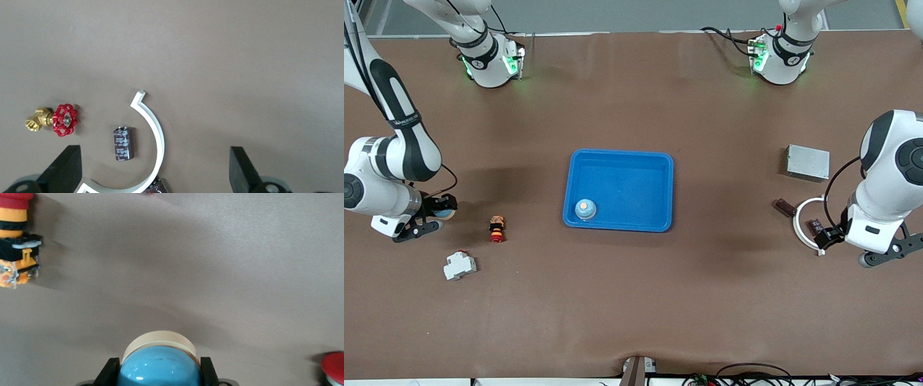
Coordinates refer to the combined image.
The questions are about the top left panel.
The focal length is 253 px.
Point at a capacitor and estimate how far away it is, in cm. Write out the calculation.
Position in the image: (123, 143)
Edge pixels: (122, 126), (124, 160)
Size in pixels = √((124 − 122)² + (160 − 126)²) = 34 px
Real size ≈ 5.1 cm
Depth = focal length × real size / size in pixels = 253 × 5.1 / 34 = 37.9 cm
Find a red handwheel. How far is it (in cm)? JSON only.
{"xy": [56, 120], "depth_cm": 38.3}
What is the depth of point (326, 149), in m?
0.368
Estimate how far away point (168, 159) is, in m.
0.402
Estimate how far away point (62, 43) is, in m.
0.432
